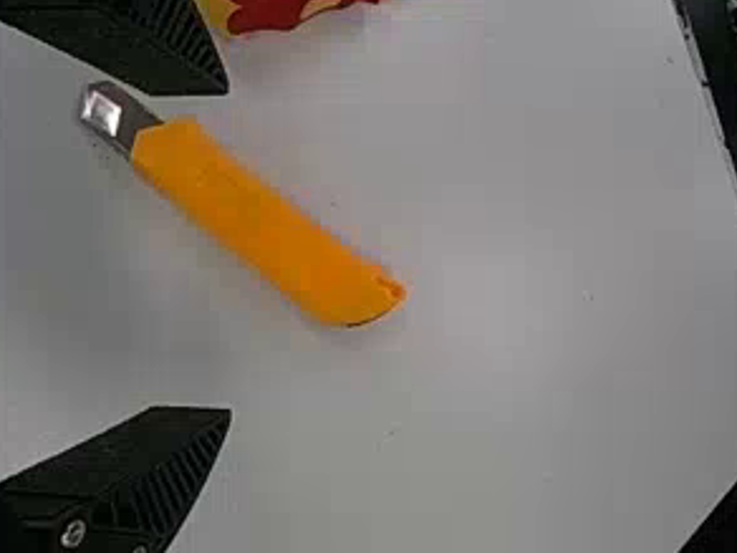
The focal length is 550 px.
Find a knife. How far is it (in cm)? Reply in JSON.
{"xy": [266, 223], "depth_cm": 22.5}
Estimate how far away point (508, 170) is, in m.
0.333
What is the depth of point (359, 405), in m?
0.257
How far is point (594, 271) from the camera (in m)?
0.362
